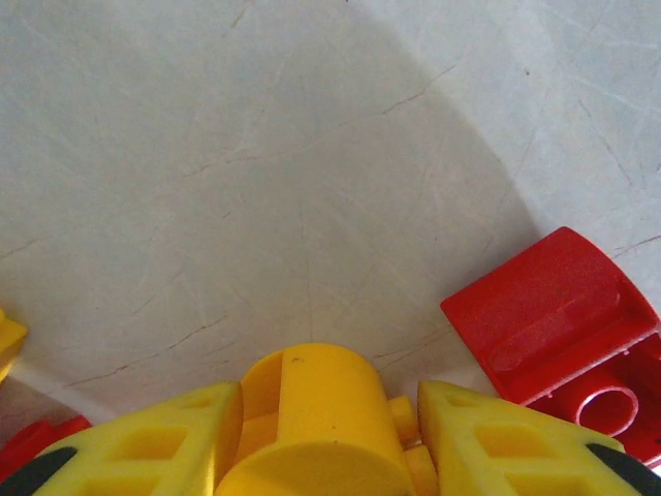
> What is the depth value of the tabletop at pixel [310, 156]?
83 millimetres
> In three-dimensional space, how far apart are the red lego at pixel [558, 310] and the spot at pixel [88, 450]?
85 millimetres
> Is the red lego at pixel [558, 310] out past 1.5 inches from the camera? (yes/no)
yes
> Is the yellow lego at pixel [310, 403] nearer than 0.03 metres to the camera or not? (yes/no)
no
